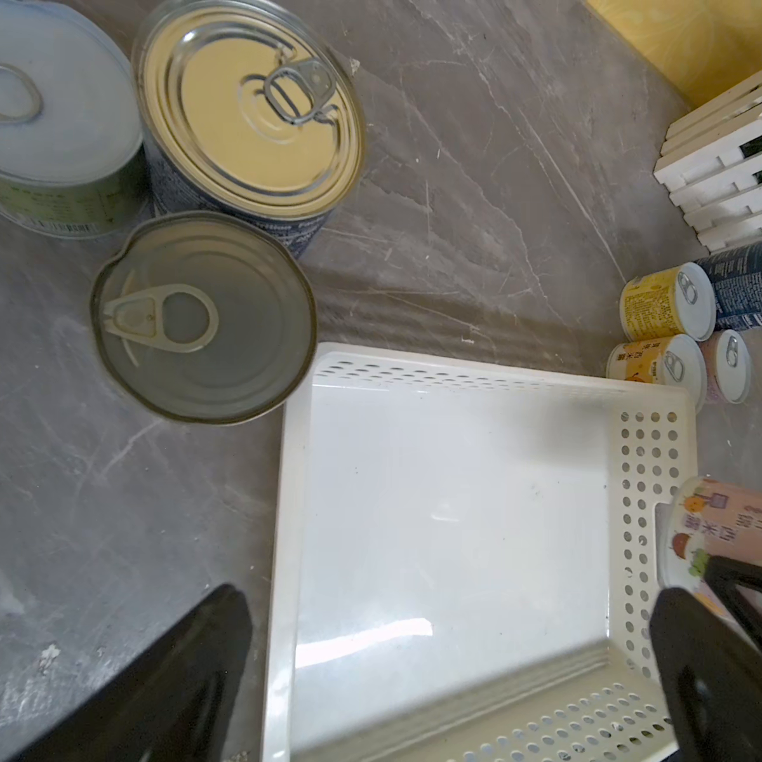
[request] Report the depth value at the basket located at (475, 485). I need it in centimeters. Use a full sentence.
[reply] Judging by eye, the basket is 33.9 centimeters from the camera.
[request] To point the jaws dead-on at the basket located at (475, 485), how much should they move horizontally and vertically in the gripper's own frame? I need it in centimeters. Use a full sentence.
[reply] To line the gripper up with the basket located at (475, 485) in its own frame, it should move 2.6 centimeters right and 14.2 centimeters down.
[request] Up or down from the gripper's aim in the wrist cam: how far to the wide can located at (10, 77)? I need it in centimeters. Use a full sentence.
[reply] Measured in the wrist cam image, the wide can located at (10, 77)'s vertical distance from the end effector's aim line is 10.8 centimeters up.
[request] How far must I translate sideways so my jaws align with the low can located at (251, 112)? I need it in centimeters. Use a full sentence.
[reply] For the fingers to line up with the low can located at (251, 112), the hand should shift 7.6 centimeters left.
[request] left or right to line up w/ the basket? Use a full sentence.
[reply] Relative to my fingers, the basket is on my right.
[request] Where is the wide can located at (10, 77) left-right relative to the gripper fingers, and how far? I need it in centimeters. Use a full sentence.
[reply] The sideways correction needed to align the end effector with the wide can located at (10, 77) is 17.0 centimeters left.
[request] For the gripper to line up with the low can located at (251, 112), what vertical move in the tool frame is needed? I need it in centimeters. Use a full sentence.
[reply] In the gripper frame, the vertical correction needed to align with the low can located at (251, 112) is 9.7 centimeters up.
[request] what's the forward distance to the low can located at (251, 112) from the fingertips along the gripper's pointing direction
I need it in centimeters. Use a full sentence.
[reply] The low can located at (251, 112) lies ahead of the gripper tips, along the gripper axis, by 13.2 centimeters.
